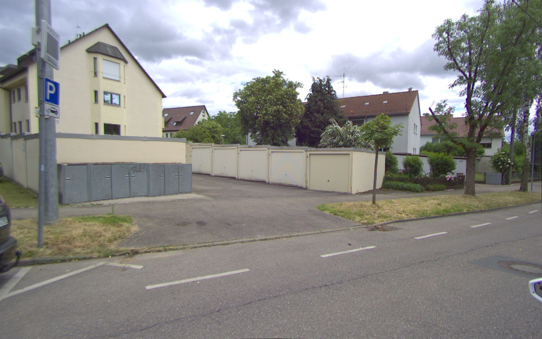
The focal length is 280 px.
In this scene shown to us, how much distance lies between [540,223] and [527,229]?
65.7 inches

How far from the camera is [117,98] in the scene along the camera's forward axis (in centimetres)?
2577

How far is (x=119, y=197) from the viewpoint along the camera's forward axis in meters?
10.1

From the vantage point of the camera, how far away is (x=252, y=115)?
84.4ft

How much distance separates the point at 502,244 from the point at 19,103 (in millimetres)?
32369

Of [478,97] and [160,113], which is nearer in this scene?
[478,97]

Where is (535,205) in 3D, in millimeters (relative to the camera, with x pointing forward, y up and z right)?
(13390, -1570, 12628)

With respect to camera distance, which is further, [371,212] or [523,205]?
[523,205]

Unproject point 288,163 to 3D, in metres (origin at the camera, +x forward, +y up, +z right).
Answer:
(17.91, 0.53, 0.96)

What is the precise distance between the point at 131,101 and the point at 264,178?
17201 mm

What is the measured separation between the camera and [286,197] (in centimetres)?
1233

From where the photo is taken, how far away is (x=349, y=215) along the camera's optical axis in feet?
29.7

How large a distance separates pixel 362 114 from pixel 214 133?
2548 cm

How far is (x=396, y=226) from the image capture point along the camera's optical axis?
8.15 metres

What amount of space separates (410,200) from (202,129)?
132ft

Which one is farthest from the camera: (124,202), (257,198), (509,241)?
(257,198)

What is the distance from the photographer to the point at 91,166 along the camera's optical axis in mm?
9412

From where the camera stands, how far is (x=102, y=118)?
81.3ft

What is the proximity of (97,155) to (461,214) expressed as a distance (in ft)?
45.1

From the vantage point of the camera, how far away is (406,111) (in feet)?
93.8

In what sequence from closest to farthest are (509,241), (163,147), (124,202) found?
(509,241) → (124,202) → (163,147)

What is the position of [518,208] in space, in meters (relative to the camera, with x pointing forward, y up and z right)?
(12.22, -1.58, 10.79)
